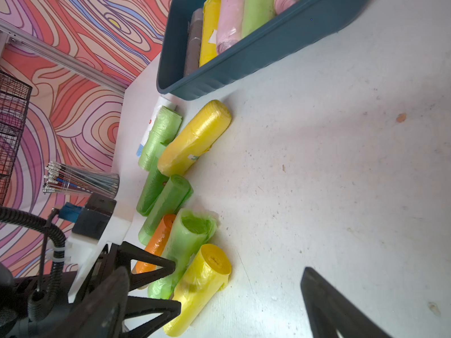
[request] To reach the dark teal storage box at x=312, y=19, which way would the labelled yellow roll at x=205, y=278 need to slide across the image, right or left?
A: left B: right
[reply] B
[request] With this view, which vertical direction should the gripper go to avoid bumping into the dark teal storage box at x=312, y=19?
A: down B: up
[reply] A
[request] Which horizontal direction in the frame leads the dark teal storage box at x=312, y=19 to the pink roll at x=228, y=26?
A: left B: right
[reply] A
[request] The dark teal storage box at x=312, y=19 is where the pink roll at x=228, y=26 needs to go. Does it have to move closer to the camera or farther from the camera?
A: closer B: farther
[reply] A
[request] If the robot picked up the pink roll at x=228, y=26, which way would it have to carry it in the image to reach the labelled yellow roll at x=205, y=278, down or up?
A: up B: down
[reply] B
